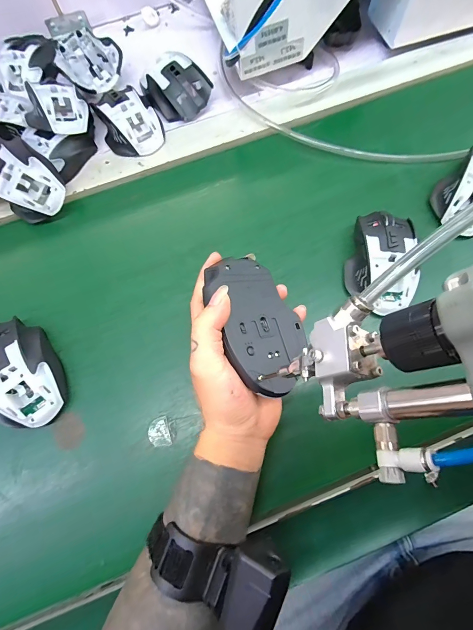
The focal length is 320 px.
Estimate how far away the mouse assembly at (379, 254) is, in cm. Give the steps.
Endpoints: (381, 211), (381, 317)
Actual size ≈ 11.4 cm
Size in the image = 317 − 211 = 106 px
Depth = focal length × actual size / size in the image = 320 × 11.4 / 106 = 34.4 cm
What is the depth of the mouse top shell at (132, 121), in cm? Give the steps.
Endpoints: (114, 90), (142, 157)
Actual size ≈ 9.2 cm
Size in the image = √((142 − 114)² + (157 − 90)²) = 73 px
Depth = focal length × actual size / size in the image = 320 × 9.2 / 73 = 40.3 cm
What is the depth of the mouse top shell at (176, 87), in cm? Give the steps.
Endpoints: (153, 64), (200, 111)
Actual size ≈ 8.8 cm
Size in the image = √((200 − 153)² + (111 − 64)²) = 66 px
Depth = focal length × actual size / size in the image = 320 × 8.8 / 66 = 42.7 cm
